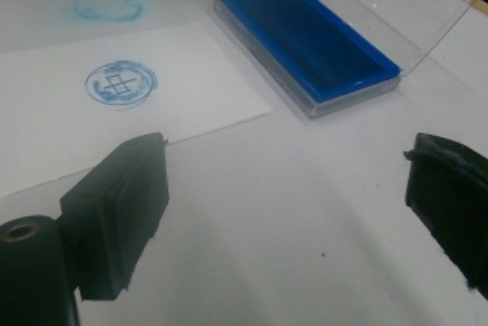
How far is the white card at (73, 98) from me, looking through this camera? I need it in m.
0.192 m.

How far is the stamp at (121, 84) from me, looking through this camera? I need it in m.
0.206 m.

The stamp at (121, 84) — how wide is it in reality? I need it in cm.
4.1 cm.

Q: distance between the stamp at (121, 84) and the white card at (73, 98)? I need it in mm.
28 mm.

